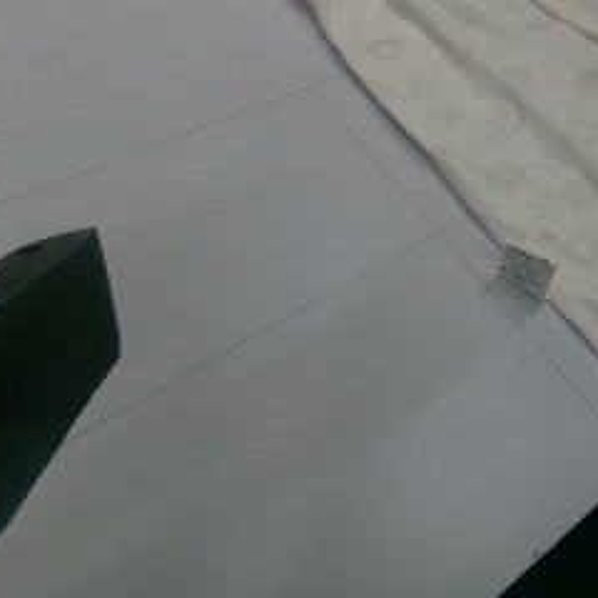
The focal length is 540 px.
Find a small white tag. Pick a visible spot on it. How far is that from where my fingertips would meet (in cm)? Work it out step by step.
Where the fingertips would meet: pixel (360, 275), depth ≈ 10.8 cm
Small white tag: pixel (529, 272), depth ≈ 19.7 cm
Ahead = object depth - fingertip depth = 19.7 - 10.8 = 8.9 cm
Right of the fingertips ≈ 6.5 cm
Down from the fingertips ≈ -0.5 cm
Distance = sqrt(ahead^2 + right^2 + down^2) = sqrt(8.9^2 + 6.5^2 + (-0.5)^2) = 11.0 cm
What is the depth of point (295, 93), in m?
0.241
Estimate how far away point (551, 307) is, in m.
0.205
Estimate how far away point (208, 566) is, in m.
0.150
